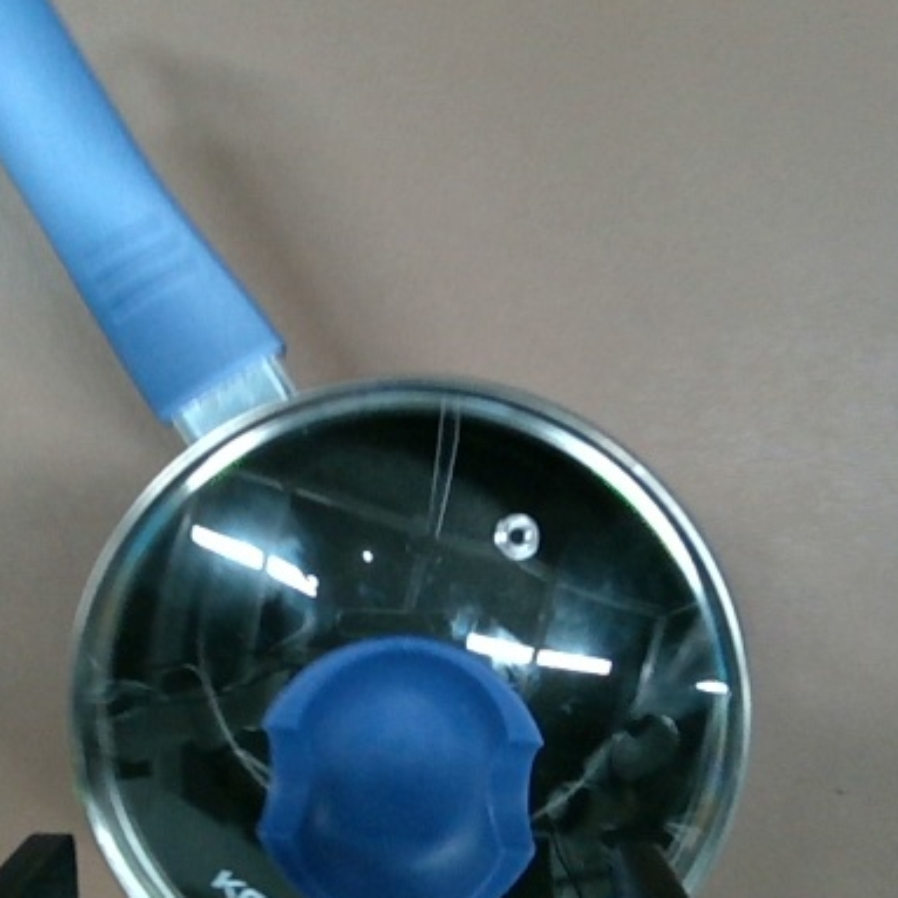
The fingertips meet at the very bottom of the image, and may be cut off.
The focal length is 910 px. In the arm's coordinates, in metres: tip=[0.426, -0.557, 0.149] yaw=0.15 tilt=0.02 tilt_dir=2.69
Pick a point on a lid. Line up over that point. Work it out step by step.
Lid: pixel (392, 587)
Where the gripper would land: (355, 845)
Gap right in the image: about 0.007 m
Gap up in the image: about 0.048 m
Image right, in the arm's axes = (cos(yaw), sin(yaw)) = (cos(0.15), sin(0.15)) = (0.989, 0.149)
Image up, in the arm's axes = (-sin(yaw), cos(yaw)) = (-0.149, 0.989)
Move = gap right * image right + gap up * image up = 0.007 * (0.989, 0.149) + 0.048 * (-0.149, 0.989) = (0.000, 0.049) m
Goal = tip + move = (0.426, -0.557) + (0.000, 0.049) = (0.426, -0.508) m
Distance to move = sqrt(0.000^2 + 0.049^2) = 0.049 m
Lined up to begin with (within 0.02 m)? 0.049 >= 0.02, so no
